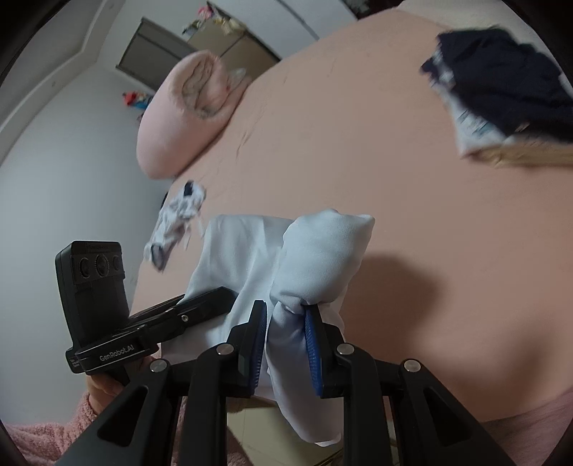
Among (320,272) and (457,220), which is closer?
(320,272)

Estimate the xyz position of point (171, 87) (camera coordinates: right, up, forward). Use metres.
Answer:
(-0.479, 0.681, 0.650)

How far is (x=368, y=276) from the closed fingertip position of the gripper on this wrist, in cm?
12.5

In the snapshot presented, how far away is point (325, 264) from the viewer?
4.90 inches

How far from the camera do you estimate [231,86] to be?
36.07 inches

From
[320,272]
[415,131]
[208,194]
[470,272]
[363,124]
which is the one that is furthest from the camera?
[208,194]

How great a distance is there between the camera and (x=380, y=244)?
0.735 feet

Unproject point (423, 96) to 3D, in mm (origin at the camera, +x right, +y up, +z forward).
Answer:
(228, 252, 244)

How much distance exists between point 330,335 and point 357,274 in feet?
0.489

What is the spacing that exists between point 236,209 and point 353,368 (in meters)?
0.431

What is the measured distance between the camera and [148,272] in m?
0.777

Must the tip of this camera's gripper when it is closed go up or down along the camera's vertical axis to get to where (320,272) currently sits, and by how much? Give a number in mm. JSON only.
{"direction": "up", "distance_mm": 23}

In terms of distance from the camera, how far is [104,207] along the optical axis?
1574 mm

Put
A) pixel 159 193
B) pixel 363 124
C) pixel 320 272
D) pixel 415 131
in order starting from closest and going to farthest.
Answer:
pixel 320 272 < pixel 415 131 < pixel 363 124 < pixel 159 193

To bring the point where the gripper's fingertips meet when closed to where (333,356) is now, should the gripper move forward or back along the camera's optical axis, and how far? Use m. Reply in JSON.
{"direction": "back", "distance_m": 0.052}

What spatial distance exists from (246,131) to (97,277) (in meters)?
0.649

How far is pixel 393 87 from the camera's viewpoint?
0.973 feet

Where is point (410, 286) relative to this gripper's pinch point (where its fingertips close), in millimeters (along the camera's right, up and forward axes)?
(119, 1, 57)

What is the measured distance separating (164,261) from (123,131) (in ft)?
7.331

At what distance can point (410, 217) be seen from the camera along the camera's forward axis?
0.690ft

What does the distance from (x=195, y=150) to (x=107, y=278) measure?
3.000 ft

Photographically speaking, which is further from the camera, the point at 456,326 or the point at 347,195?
the point at 347,195

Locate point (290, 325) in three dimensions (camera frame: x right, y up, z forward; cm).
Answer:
(0.3, -4.2, 11.7)

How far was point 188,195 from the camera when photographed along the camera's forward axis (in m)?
0.701

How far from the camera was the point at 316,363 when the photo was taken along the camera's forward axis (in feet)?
0.251

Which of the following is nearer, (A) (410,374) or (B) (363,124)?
(A) (410,374)

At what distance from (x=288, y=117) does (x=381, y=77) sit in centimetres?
25.7
